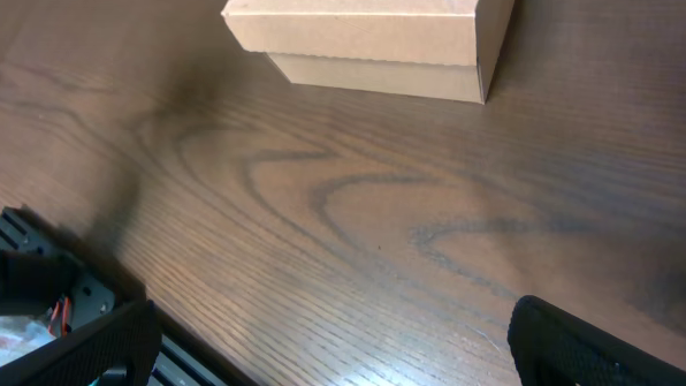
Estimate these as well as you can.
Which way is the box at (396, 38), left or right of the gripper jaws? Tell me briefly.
Going by the photo, right.
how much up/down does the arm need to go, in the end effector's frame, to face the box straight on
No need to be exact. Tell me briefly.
Roughly 59 millimetres up.
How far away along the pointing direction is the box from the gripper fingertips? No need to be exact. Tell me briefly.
Roughly 188 millimetres ahead of the tips.
